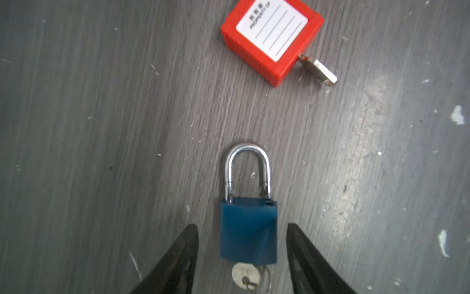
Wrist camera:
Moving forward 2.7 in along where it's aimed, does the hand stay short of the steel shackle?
Nope.
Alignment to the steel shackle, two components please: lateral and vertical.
Right by 0.2 in / up by 1.4 in.
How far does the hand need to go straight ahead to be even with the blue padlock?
0.4 in.
